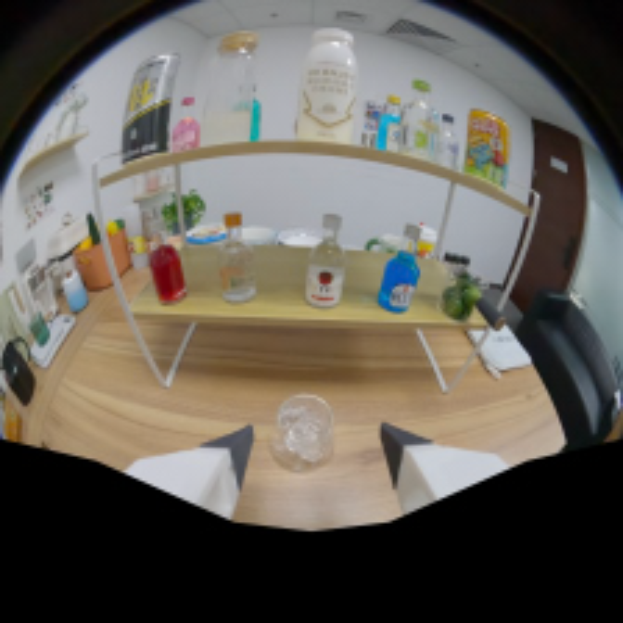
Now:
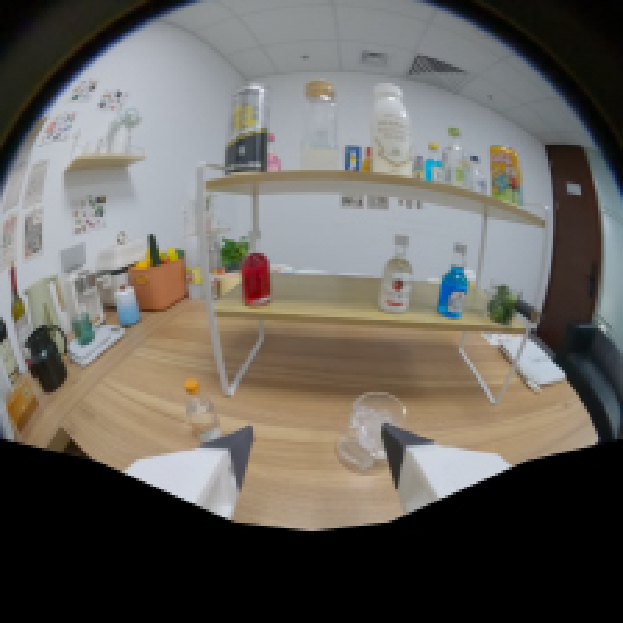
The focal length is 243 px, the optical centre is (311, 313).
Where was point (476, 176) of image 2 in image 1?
[447, 138]
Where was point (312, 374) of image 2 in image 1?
[249, 355]
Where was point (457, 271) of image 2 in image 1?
[405, 257]
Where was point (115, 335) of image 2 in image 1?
[67, 326]
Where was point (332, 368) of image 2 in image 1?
[269, 347]
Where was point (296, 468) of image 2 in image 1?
hidden
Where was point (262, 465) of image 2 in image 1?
hidden
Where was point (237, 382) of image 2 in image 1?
[173, 371]
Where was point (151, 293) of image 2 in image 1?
[95, 272]
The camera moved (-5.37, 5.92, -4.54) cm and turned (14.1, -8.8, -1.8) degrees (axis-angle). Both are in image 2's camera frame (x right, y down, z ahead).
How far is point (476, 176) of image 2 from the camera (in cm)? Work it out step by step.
In image 1: (447, 138)
Lens distortion: too large to triangulate
Estimated depth ≈ 29.0 cm
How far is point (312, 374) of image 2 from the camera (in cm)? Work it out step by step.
In image 1: (249, 355)
Lens distortion: small
Corrected for the turn = (249, 355) rotated by (-14.1, 8.8, 1.8) degrees = (282, 417)
Disparity in y = 417 − 374 = 43 px
Pixels from centre = 417 − 313 = 104 px
Depth = (focal length × move down − pixels from centre × move ahead) / disparity = (243 × 5.92 − 104 × (-4.54)) / 43 = (1438.56 − (-472.16)) / 43 = 1910.72 / 43 = 44.4 cm
